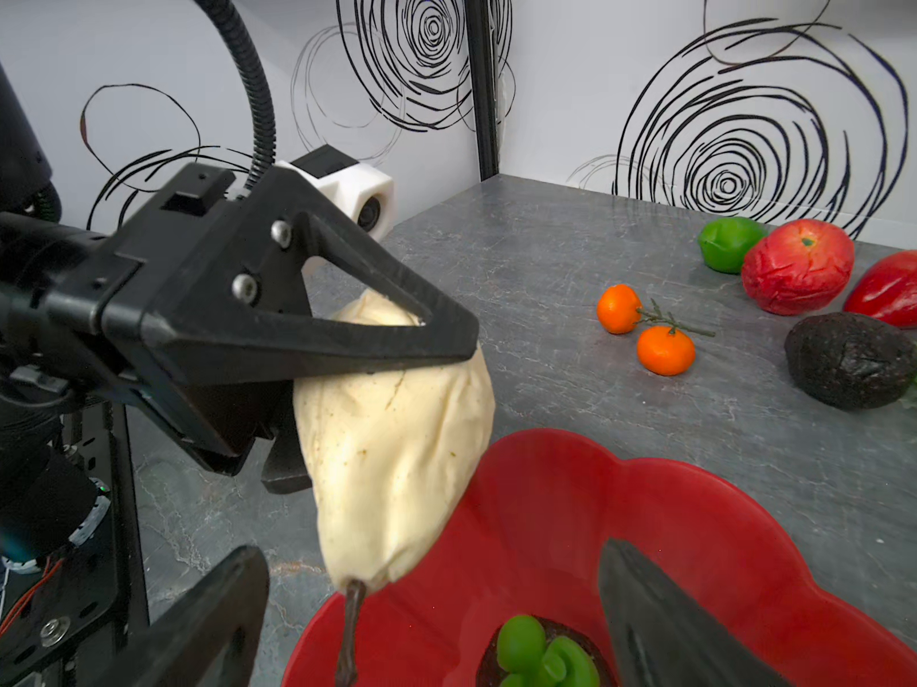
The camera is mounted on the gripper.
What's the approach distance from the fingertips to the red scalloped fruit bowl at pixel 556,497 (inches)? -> 4.3
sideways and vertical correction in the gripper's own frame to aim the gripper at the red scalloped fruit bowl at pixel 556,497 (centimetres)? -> right: 8.0 and down: 10.1
